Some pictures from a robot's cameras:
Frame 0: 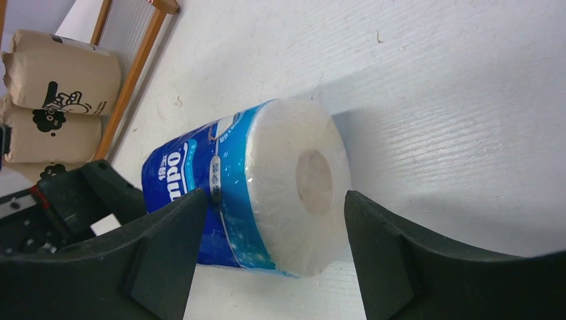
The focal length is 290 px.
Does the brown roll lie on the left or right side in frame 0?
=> Left.
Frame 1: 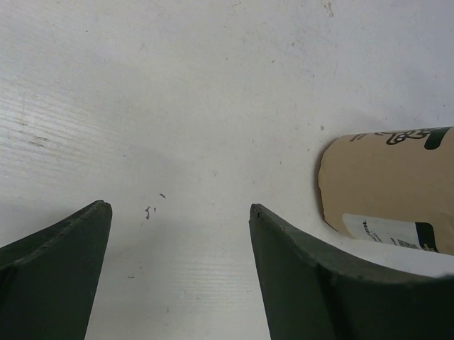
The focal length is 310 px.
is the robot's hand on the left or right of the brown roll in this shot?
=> Left.
